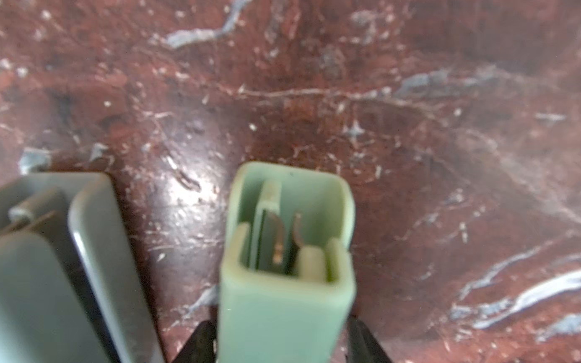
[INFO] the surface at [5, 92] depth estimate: 6.6cm
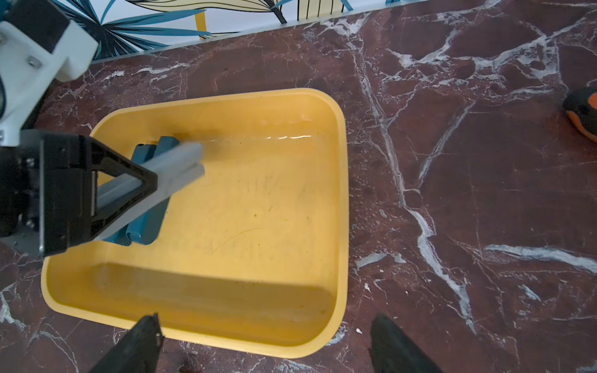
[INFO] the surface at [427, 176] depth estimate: 32.5cm
